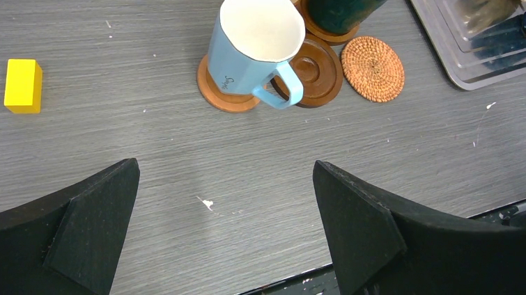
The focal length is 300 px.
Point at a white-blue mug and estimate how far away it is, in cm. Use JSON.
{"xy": [258, 34], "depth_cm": 27.3}
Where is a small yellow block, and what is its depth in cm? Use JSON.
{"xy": [24, 70], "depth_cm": 30.1}
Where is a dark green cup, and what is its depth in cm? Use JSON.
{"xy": [338, 9], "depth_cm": 39.1}
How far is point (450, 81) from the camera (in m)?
0.484
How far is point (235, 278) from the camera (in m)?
0.321
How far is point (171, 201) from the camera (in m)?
0.326
